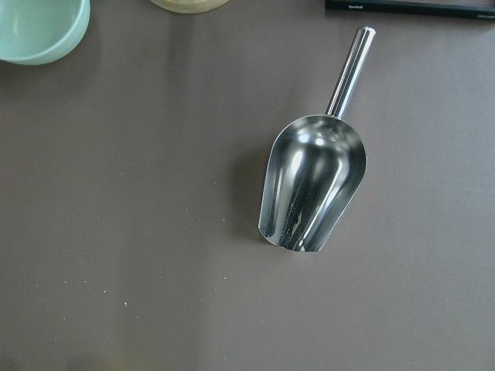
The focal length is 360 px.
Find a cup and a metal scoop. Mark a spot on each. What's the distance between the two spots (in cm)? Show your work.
Cup: pixel (40, 30), depth ~ 39.9 cm
Metal scoop: pixel (317, 162), depth ~ 37.3 cm
Offset across the image ~ 34.0 cm
Depth offset = 39.9 - 37.3 = 2.6 cm
Total distance = sqrt(offset across the image**2 + depth offset**2) = sqrt(34.0**2 + 2.6**2) = 34.1 cm
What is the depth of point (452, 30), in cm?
40.3
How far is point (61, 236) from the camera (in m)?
0.397
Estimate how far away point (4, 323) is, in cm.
39.3
